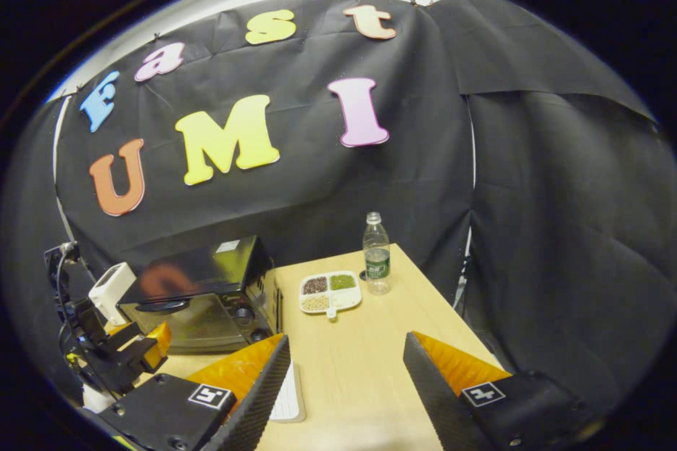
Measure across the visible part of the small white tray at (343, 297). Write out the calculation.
Physical size ≈ 15.8 cm
Edges: (298, 300), (360, 291)
Size in the image = √((360 - 298)² + (300 - 291)²) = 63 px
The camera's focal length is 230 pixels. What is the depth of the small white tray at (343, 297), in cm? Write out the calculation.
Distance = focal length · physical size / size in the image = 230 · 15.8 / 63 = 57.7 cm
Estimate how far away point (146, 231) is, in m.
0.636
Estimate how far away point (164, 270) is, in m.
0.443
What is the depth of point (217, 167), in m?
0.660
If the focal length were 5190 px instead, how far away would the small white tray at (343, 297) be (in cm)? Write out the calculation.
Distance = focal length · physical size / size in the image = 5190 · 15.8 / 63 = 1301.6 cm
